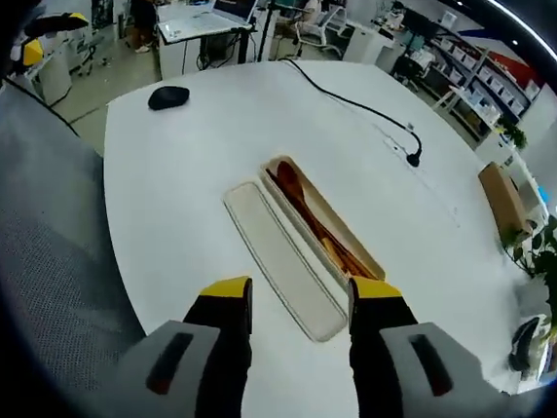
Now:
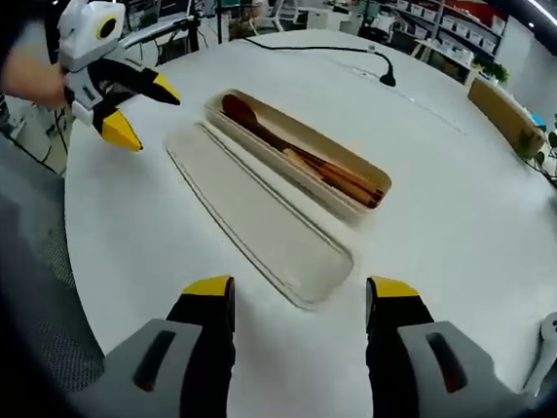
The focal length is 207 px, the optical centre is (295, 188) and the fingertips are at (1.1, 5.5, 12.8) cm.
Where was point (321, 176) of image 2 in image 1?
[342, 263]
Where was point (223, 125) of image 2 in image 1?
[276, 194]
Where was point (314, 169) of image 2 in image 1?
[338, 256]
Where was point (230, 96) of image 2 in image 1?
[285, 164]
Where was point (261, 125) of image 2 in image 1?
[308, 206]
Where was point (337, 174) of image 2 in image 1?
[352, 263]
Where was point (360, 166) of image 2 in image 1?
[369, 261]
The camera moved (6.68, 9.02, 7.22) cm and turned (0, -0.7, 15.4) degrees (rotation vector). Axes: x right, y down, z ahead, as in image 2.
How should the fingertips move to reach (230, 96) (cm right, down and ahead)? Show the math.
In image 1: (285, 164)
Lens distortion: too large to triangulate
Depth by eye ≈ 24.7 cm
Right of the camera ≈ -8.6 cm
Down from the camera ≈ -12.2 cm
From the fingertips = (right, down, depth) - fingertips = (-8.6, -12.2, 24.7) - (1.1, 5.5, 12.8) = (-9.7, -17.7, 11.9) cm
Between the fingers? no
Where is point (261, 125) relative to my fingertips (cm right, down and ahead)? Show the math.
In image 1: (308, 206)
Lens distortion: small
Corrected for the turn = (308, 206) rotated by (0, 0.7, -15.4) degrees = (315, 202)
Parallax in y = 202 - 125 = 77 px
Pixels from centre = 202 - 188 = 14 px
Depth = (focal length * move down - pixels from centre * move ahead) / parallax = (207 * 9.02 - 14 * 7.22) / 77 = (1867.14 - 101.08) / 77 = 1766.06 / 77 = 22.9 cm
Right of the camera ≈ -3.9 cm
Down from the camera ≈ -7.3 cm
From the fingertips = (right, down, depth) - fingertips = (-3.9, -7.3, 22.9) - (1.1, 5.5, 12.8) = (-5.0, -12.8, 10.1) cm
Between the fingers? no
